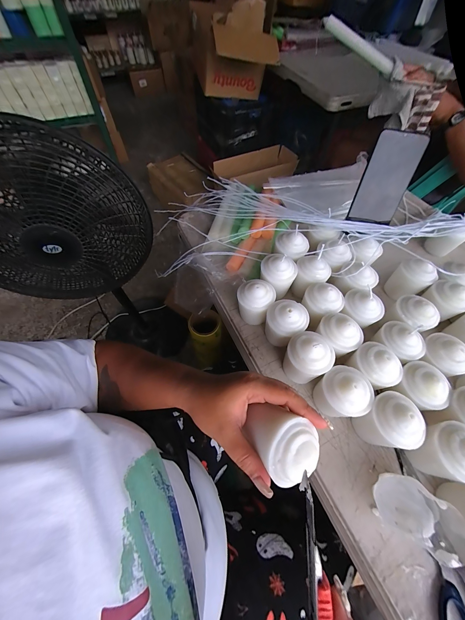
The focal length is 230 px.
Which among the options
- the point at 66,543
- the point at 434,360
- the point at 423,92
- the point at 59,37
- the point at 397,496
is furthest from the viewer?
the point at 59,37

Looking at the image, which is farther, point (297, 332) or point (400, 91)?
point (400, 91)

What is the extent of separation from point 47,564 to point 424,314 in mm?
451

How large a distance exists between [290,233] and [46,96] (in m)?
1.71

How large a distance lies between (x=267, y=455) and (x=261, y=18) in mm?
1670

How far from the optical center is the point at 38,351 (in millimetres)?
226

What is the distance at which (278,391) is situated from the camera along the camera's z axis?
0.705 ft

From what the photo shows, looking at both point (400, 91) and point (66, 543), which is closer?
point (66, 543)

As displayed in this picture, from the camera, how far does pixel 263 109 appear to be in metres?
1.24

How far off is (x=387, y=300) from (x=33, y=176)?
0.69 meters

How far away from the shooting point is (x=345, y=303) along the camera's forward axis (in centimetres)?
34.0

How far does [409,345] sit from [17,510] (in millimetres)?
409

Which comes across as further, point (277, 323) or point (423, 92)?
point (423, 92)

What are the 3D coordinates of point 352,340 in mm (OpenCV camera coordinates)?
(157, 40, 300)

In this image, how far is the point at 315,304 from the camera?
33.9 centimetres

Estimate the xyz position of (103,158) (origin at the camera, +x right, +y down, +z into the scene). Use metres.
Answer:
(-0.276, -0.324, 0.489)

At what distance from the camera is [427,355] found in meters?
0.31

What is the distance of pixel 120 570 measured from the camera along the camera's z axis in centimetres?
15.4

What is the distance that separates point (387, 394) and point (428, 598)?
0.19 metres

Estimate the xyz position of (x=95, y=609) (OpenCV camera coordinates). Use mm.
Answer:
(-84, 184, 141)

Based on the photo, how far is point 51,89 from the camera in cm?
120.0

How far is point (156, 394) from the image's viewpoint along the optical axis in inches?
10.46

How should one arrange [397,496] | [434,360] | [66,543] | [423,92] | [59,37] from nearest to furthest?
[66,543] < [397,496] < [434,360] < [423,92] < [59,37]
